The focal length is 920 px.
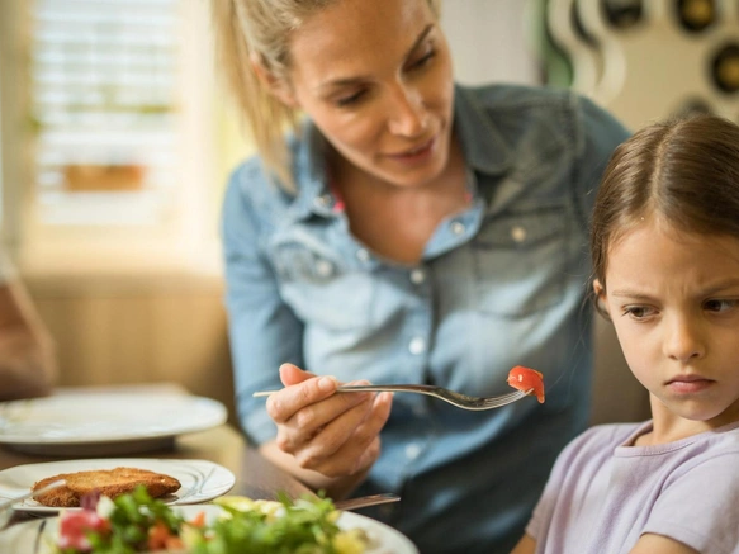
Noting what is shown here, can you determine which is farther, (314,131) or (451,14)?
(451,14)

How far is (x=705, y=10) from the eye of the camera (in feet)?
10.2

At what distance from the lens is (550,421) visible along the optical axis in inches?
53.1

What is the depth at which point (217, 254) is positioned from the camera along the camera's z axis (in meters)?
3.12

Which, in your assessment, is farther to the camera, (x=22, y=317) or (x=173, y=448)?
(x=22, y=317)

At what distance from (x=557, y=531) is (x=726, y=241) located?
38 centimetres

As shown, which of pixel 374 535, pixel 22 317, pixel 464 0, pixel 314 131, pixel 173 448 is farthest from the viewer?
pixel 464 0

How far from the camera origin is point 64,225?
3067 mm

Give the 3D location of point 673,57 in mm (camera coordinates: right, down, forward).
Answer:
(1028, -741, 3079)

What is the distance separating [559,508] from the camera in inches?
39.6

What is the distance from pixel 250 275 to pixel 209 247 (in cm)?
165

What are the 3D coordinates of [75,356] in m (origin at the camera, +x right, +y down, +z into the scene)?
(-0.92, 0.25, 2.88)

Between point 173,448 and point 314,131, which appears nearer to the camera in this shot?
point 173,448

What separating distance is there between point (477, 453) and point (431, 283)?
259mm

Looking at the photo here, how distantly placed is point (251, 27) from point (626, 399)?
0.72 meters

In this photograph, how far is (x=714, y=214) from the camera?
79 cm

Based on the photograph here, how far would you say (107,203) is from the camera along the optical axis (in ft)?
10.3

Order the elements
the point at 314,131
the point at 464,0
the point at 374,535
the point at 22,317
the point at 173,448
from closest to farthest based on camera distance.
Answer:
the point at 374,535
the point at 173,448
the point at 314,131
the point at 22,317
the point at 464,0

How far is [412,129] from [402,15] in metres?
0.14

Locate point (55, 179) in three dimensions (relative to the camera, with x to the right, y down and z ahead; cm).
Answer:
(-104, -32, 305)

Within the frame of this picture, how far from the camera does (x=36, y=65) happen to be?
2.97 m

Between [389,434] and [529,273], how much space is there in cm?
32

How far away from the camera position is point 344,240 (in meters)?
1.41
